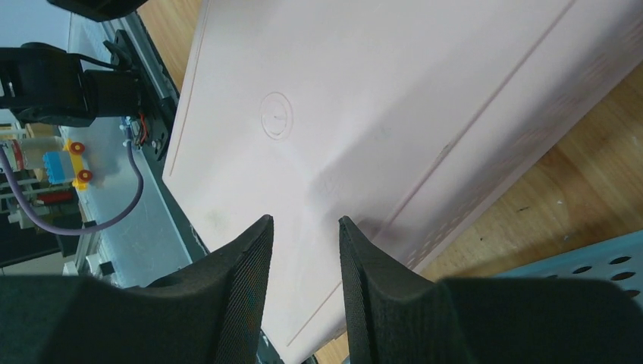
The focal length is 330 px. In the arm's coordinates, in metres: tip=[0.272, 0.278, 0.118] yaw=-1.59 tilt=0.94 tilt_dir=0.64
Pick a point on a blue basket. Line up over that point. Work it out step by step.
Blue basket: at (608, 261)
Spot straight below the gripper: (329, 214)
Gap right in the picture ≈ 0.108 m
Gap up in the picture ≈ -0.016 m
Picture right, in the arm's axes = (cos(yaw), sin(yaw)) = (cos(-1.59), sin(-1.59)) = (-0.019, -1.000)
Picture up, in the arm's axes = (-sin(yaw), cos(yaw)) = (1.000, -0.019)
Move = gap right · picture right + gap up · picture up = 0.108 · (-0.019, -1.000) + (-0.016) · (1.000, -0.019) = (-0.018, -0.108) m
New position = tip + move = (0.272, 0.278) + (-0.018, -0.108) = (0.254, 0.170) m
Distance to move = √((-0.018)² + (-0.108)²) = 0.109 m
Lined up already (within 0.02 m)? 0.109 ≥ 0.02, so no
